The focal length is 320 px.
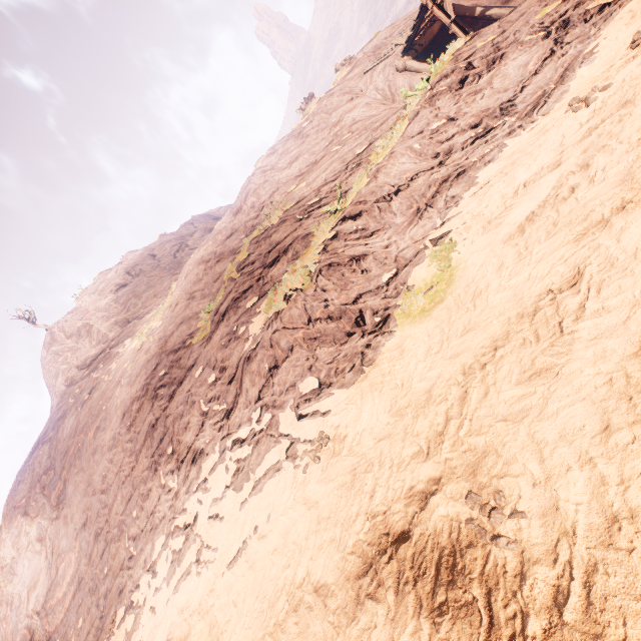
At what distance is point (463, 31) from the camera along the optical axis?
1204 centimetres

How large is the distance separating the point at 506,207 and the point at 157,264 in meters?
35.4

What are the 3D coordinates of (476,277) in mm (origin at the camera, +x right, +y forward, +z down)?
(2173, 4473, -594)

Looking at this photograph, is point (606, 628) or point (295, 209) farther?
point (295, 209)

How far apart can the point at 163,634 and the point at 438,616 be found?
6.67m

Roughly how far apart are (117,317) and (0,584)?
1915 centimetres

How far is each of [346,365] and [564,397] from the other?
3.92 metres

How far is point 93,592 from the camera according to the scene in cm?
1236

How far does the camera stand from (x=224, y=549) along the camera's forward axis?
5.47m

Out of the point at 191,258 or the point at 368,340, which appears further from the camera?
the point at 191,258

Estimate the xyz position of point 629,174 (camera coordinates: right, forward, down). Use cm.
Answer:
(293, 304, -138)

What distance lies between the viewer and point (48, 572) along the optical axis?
17000 mm

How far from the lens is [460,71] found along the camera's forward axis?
7.75 metres

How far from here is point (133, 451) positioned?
502 inches

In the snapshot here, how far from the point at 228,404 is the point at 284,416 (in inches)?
107

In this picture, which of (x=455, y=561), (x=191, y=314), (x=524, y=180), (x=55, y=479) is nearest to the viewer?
(x=455, y=561)

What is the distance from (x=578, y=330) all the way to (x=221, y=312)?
33.4 ft

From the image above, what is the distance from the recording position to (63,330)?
31.0 m

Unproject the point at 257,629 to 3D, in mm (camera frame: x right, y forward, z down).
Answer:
(-714, 3656, 3525)

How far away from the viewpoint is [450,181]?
260 inches

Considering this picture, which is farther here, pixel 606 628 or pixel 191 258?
pixel 191 258

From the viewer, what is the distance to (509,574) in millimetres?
1711

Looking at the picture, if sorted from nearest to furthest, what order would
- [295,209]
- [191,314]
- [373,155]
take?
[373,155] → [295,209] → [191,314]
